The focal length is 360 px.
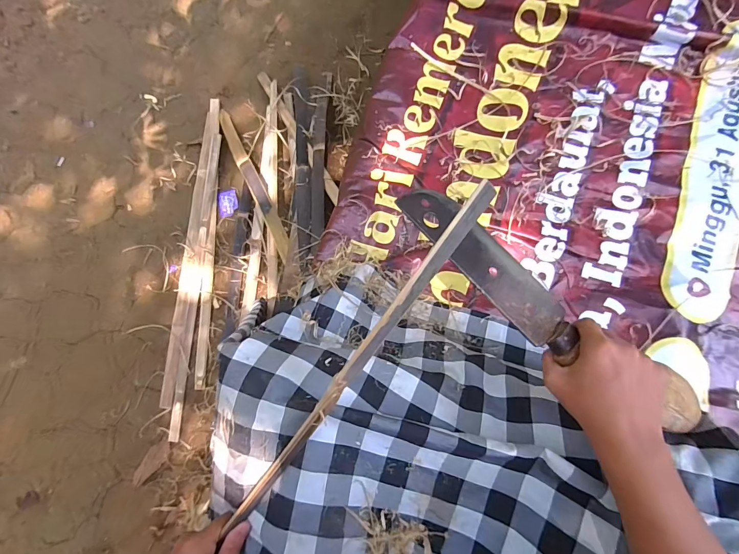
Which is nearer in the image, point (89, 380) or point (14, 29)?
point (89, 380)

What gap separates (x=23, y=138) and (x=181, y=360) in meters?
0.898

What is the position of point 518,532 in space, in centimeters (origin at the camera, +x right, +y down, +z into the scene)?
(15.4, 26.5, 37.8)

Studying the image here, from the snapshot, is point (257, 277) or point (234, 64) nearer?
point (257, 277)

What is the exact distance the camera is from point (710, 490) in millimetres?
319

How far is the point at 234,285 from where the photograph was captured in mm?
1050

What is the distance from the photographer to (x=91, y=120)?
46.31 inches

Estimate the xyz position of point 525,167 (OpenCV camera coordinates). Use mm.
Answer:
(260, -181, 605)

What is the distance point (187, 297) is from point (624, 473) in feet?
3.445

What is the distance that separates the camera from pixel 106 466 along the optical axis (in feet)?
3.280

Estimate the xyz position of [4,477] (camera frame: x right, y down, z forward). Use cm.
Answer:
(-102.0, 56.1, 102.1)

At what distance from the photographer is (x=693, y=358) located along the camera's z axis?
1.689ft

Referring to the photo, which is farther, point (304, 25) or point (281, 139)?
point (304, 25)

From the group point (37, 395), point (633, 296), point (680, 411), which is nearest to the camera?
point (680, 411)

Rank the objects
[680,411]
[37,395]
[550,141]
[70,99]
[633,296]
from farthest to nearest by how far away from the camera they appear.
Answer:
[70,99]
[37,395]
[550,141]
[633,296]
[680,411]

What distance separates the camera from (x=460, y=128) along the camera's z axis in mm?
631

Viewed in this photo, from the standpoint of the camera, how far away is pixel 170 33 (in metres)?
1.209

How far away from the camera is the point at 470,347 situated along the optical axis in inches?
21.09

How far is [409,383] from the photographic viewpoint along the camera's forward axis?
432 mm

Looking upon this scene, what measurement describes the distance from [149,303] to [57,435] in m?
0.448

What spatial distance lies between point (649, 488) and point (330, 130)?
3.528 ft

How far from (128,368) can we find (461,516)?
1.025 meters

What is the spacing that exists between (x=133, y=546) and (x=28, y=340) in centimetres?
66.6
